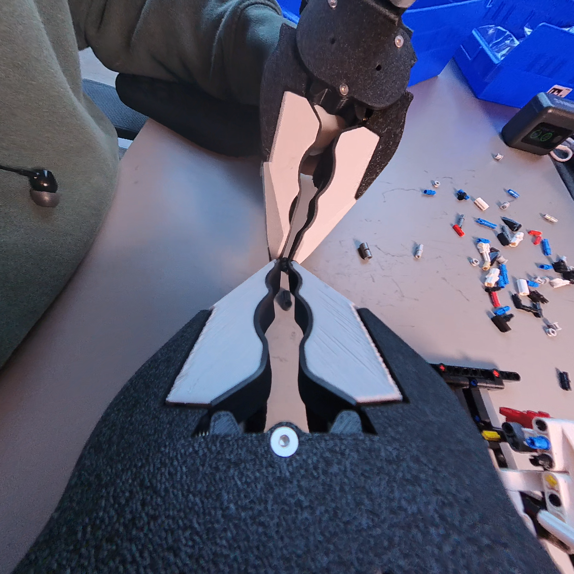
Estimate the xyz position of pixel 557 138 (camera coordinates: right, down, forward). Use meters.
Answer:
(0.408, -0.224, 0.364)

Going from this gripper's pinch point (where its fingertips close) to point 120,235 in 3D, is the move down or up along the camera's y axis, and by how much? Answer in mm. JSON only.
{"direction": "up", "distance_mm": 28}

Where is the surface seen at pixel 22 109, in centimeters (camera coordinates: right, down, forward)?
(-16.3, -10.9, 14.8)

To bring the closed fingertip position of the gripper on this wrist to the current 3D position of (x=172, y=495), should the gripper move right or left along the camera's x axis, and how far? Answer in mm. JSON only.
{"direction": "left", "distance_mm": 21}

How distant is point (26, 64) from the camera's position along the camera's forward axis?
147mm

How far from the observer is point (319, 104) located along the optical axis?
156 mm

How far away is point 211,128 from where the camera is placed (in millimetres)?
251

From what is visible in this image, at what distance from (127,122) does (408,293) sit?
1.409 feet

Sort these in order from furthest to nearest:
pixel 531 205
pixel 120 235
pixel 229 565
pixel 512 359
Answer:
pixel 531 205 > pixel 512 359 > pixel 120 235 > pixel 229 565

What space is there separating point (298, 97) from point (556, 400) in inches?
12.48

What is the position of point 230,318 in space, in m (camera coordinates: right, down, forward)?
(-0.021, 0.012, 0.091)

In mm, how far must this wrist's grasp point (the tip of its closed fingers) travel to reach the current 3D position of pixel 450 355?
170

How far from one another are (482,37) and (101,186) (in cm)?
64.7

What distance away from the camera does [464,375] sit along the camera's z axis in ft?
0.625

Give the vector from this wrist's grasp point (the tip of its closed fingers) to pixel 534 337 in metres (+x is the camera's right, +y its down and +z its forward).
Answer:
(0.241, 0.064, 0.082)

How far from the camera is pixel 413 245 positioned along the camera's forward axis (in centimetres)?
25.6

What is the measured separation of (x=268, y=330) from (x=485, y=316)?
8.38 inches

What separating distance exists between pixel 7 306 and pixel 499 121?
66.7cm

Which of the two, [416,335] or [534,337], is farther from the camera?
[534,337]

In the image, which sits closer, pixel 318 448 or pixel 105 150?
pixel 318 448

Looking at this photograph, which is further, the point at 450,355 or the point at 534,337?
the point at 534,337

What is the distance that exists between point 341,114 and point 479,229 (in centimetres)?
23.6

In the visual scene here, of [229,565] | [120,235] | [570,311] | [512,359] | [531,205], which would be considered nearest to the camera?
[229,565]

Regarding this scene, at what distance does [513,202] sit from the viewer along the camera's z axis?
1.061 ft

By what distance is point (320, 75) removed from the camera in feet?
0.447

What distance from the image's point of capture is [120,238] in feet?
0.648

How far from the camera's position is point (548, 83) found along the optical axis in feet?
1.353
